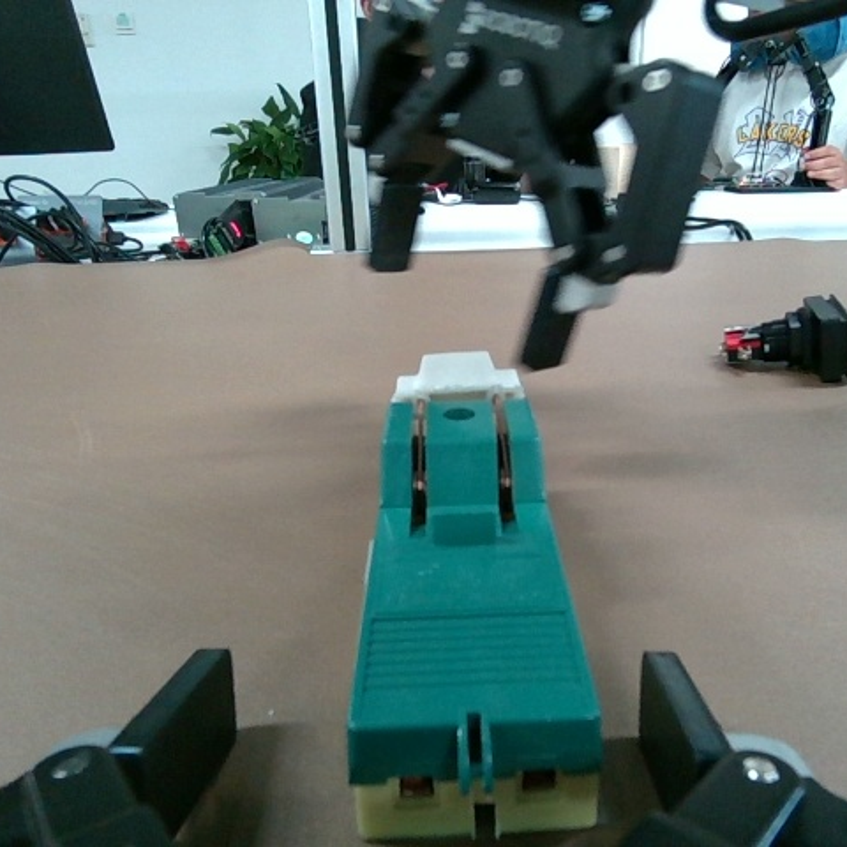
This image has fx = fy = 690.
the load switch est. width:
4.3 centimeters
